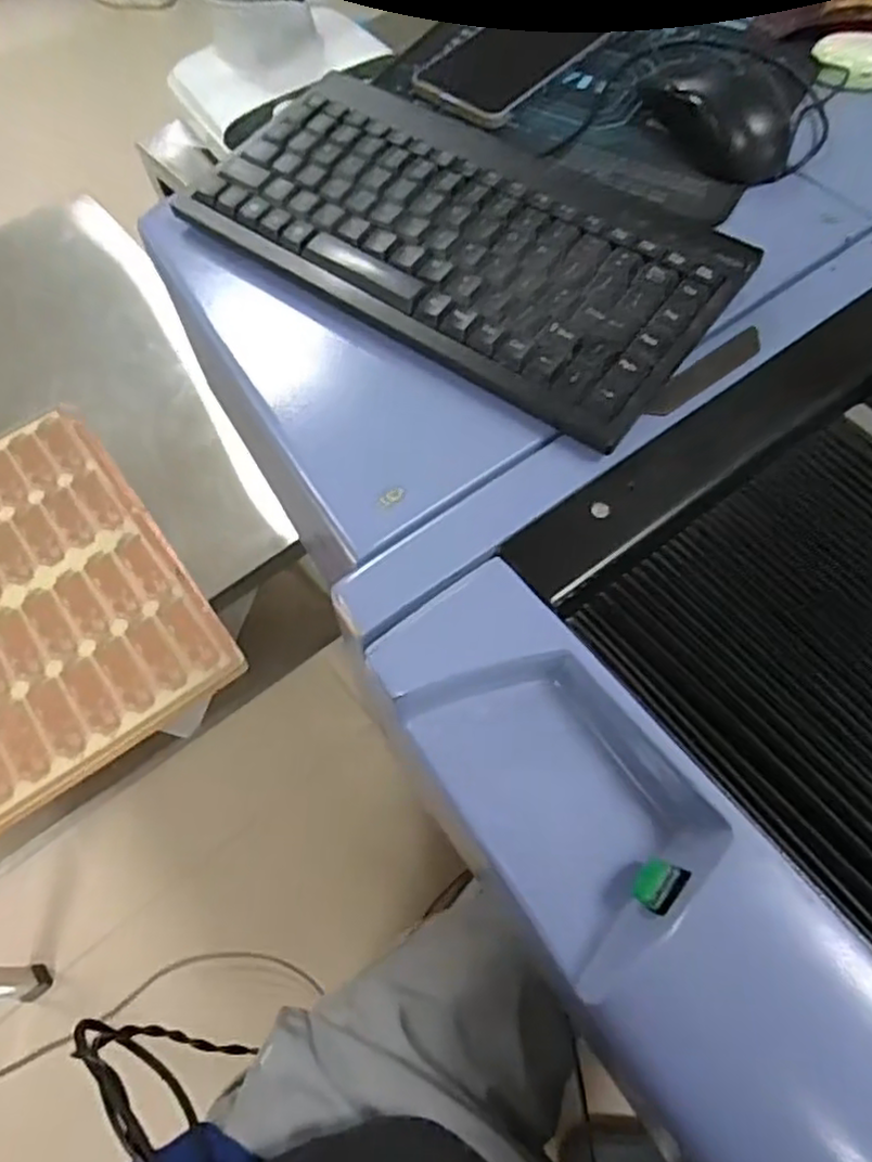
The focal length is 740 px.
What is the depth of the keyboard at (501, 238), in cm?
40.0
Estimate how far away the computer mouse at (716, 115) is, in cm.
44.4
